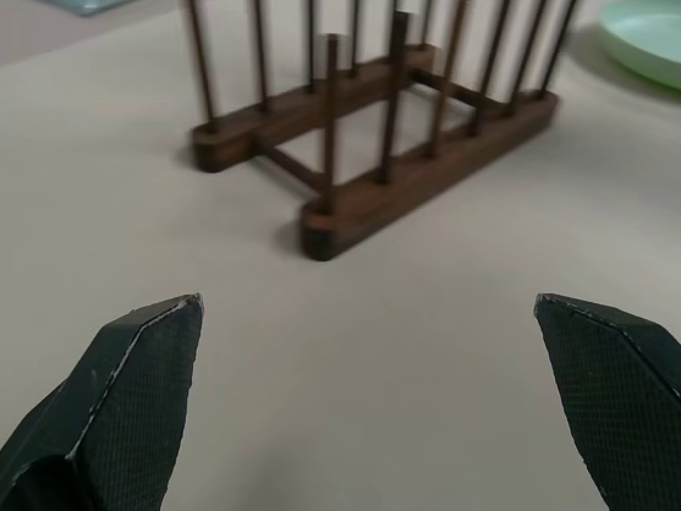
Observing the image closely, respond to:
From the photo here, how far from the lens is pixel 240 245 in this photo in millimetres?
224

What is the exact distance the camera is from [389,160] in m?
0.228

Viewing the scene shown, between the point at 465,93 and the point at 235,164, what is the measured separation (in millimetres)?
157

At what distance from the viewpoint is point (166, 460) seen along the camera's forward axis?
0.256 ft

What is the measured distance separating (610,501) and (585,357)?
2.3 centimetres

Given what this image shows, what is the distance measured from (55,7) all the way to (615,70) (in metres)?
0.502

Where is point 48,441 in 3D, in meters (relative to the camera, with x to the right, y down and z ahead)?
(-0.035, 0.022, 0.055)

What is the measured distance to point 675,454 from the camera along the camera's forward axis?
6.3 cm

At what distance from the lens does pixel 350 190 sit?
0.234 metres

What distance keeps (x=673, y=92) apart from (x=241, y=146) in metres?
0.309

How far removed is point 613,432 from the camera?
0.251ft

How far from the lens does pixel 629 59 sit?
1.211 ft

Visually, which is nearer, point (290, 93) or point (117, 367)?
point (117, 367)

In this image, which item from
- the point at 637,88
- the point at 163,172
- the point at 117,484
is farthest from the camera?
the point at 637,88

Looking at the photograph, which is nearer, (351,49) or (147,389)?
(147,389)

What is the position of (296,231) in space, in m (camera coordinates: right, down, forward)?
(-0.021, -0.011, 0.235)

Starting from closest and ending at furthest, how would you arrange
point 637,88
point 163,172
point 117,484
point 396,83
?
point 117,484 → point 396,83 → point 163,172 → point 637,88

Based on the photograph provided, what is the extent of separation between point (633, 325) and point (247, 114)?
0.820 feet

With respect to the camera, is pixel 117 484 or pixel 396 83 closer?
pixel 117 484

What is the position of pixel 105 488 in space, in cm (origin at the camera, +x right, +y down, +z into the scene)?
(-3.0, 3.0, 5.9)

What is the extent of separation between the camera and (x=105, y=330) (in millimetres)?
74

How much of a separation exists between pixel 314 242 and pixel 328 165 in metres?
0.034

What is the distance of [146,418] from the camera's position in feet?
0.233
